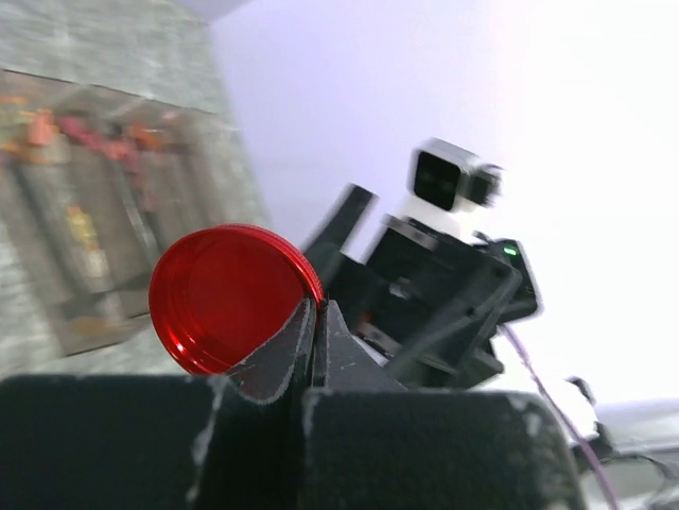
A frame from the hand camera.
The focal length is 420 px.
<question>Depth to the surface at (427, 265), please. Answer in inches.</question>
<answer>approx. 11.6 in</answer>
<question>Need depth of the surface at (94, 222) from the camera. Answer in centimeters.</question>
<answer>approx. 42.2 cm</answer>
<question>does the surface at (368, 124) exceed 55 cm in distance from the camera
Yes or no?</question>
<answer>yes</answer>
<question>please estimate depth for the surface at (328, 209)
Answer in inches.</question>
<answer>approx. 32.5 in</answer>
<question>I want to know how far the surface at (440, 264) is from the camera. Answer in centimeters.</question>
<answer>approx. 29.1 cm</answer>
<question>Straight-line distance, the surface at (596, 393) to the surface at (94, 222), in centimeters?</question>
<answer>approx. 86.2 cm</answer>
